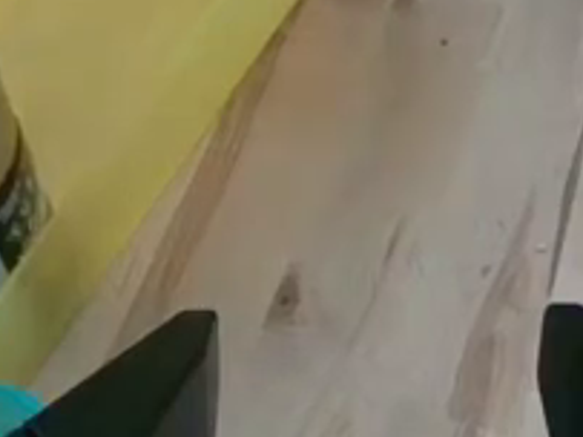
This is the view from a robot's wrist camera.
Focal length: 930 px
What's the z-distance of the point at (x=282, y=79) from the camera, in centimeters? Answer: 35.9 centimeters
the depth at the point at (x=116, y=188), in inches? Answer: 11.7 inches
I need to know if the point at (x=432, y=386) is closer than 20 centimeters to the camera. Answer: nope
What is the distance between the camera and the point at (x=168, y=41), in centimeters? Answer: 36.7 centimeters
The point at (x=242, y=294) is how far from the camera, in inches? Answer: 12.4 inches
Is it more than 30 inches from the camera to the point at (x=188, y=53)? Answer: nope
